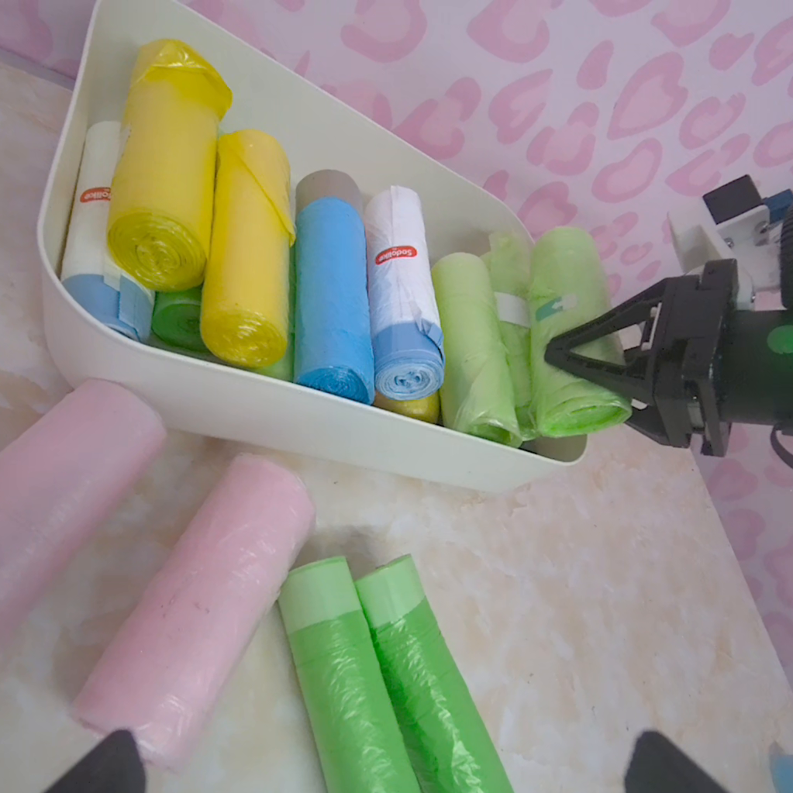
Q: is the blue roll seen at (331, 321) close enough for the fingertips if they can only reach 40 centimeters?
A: Yes
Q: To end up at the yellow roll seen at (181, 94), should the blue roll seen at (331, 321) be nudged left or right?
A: left
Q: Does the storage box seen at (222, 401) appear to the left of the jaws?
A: Yes
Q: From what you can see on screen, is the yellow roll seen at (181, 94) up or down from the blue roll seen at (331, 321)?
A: up
